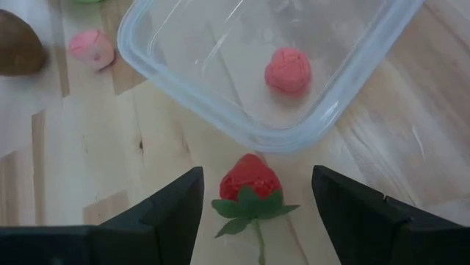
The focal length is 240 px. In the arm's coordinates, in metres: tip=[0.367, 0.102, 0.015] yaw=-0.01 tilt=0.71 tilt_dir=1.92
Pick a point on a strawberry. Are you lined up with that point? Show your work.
Strawberry: pixel (250, 179)
Spot straight below the gripper: (262, 176)
Gap right in the image: about -0.006 m
Gap up in the image: about -0.001 m
Image right, in the arm's axes = (cos(yaw), sin(yaw)) = (cos(-0.01), sin(-0.01)) = (1.000, -0.010)
Image up, in the arm's axes = (-sin(yaw), cos(yaw)) = (0.010, 1.000)
Move = gap right * image right + gap up * image up = -0.006 * (1.000, -0.010) + (-0.001) * (0.010, 1.000) = (-0.006, -0.001) m
Goal = tip + move = (0.367, 0.102) + (-0.006, -0.001) = (0.361, 0.101) m
Distance to move = sqrt((-0.006)^2 + (-0.001)^2) = 0.006 m
Lined up (within 0.02 m)? 0.006 < 0.02, so yes
